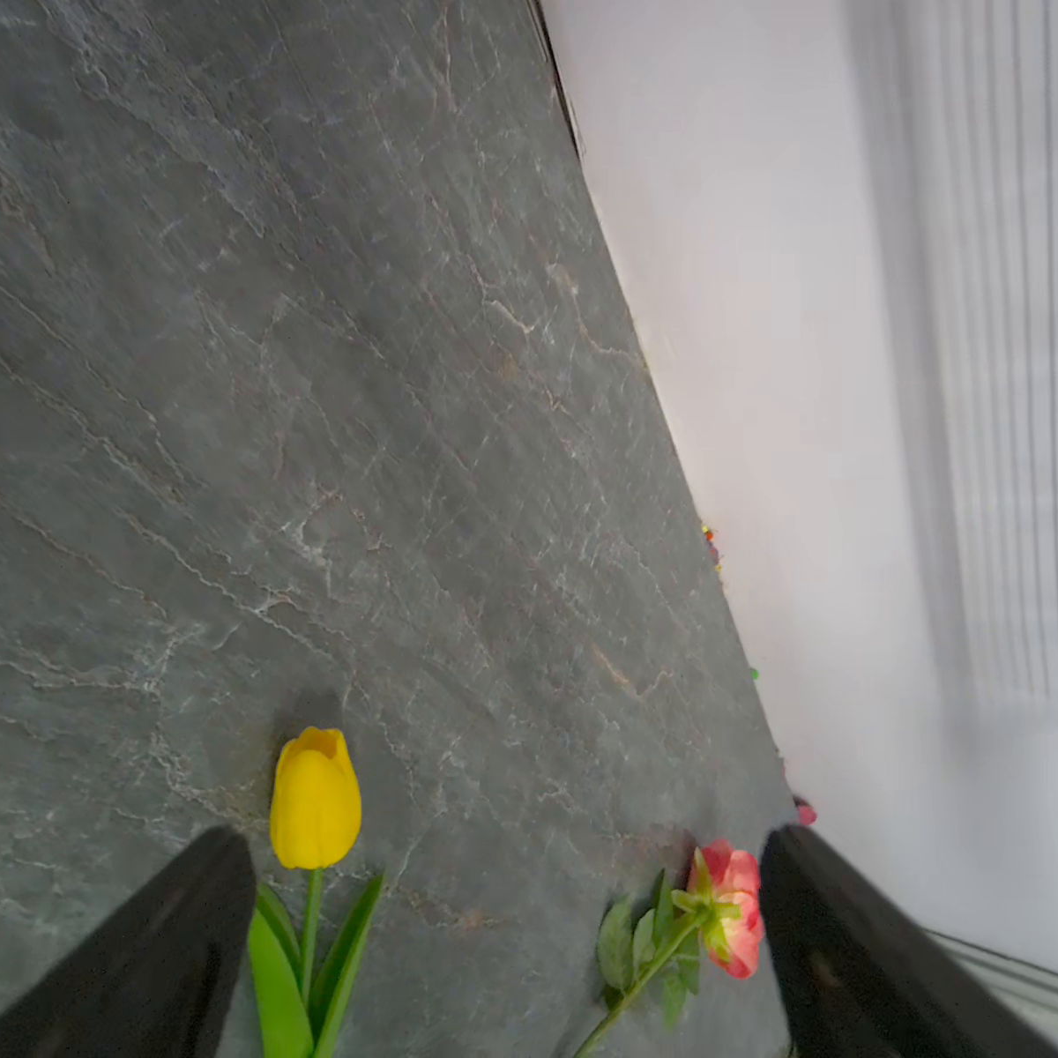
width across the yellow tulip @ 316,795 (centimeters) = 3
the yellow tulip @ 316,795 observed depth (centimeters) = 22
